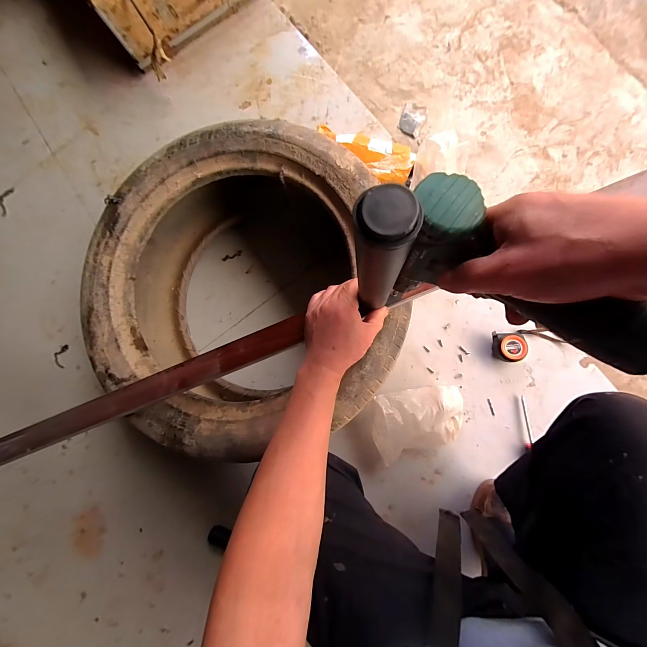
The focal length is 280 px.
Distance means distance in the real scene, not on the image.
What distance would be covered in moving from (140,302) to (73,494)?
0.531 m

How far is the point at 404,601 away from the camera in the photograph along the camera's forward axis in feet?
1.098

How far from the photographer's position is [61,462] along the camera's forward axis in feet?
2.395

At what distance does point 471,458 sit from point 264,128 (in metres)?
0.779

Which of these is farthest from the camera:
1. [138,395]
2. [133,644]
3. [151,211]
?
[133,644]

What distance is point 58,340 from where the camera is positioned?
2.687 ft

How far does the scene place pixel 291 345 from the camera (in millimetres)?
433

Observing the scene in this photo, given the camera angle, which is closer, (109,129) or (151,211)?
(151,211)

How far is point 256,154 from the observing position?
1.699 feet

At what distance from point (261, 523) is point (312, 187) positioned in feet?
1.631

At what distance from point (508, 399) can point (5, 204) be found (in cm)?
148.1

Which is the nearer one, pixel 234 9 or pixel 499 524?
pixel 499 524

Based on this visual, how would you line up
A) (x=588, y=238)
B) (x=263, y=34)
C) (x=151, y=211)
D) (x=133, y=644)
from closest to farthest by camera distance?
(x=588, y=238) < (x=151, y=211) < (x=133, y=644) < (x=263, y=34)

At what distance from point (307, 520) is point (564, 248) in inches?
11.58

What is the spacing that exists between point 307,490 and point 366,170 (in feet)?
1.558

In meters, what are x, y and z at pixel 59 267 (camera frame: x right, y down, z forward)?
(-0.779, -0.165, 0.828)

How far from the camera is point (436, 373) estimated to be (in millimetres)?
640

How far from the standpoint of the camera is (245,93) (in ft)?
2.557

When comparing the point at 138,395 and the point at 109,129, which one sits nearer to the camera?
the point at 138,395

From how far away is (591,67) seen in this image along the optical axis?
2.646 ft

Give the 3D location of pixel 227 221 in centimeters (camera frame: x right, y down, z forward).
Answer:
(-24.5, -25.9, 71.7)

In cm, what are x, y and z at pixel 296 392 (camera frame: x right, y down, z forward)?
(-3.2, 8.4, 34.0)

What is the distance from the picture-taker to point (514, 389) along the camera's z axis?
612 mm
